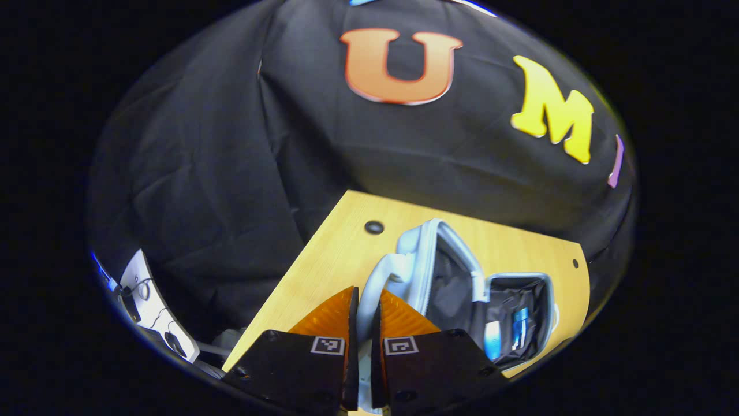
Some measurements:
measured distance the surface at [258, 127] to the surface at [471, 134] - 0.579m
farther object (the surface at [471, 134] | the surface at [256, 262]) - The surface at [256, 262]
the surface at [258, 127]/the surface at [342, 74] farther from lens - The surface at [258, 127]
